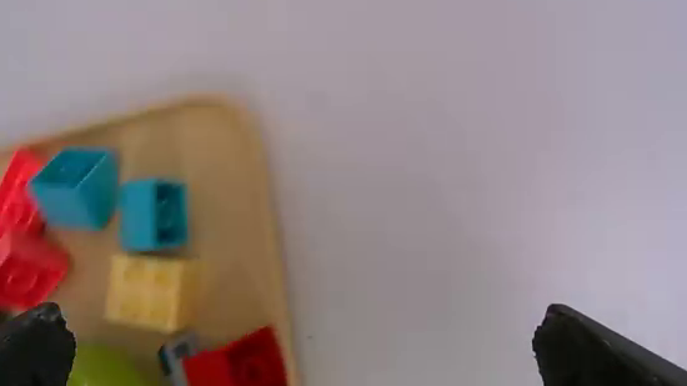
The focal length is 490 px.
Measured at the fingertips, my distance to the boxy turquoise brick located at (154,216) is 14 cm.
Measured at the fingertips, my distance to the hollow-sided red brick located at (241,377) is 12 cm.
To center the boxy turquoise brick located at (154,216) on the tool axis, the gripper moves 7 cm left and 5 cm down.
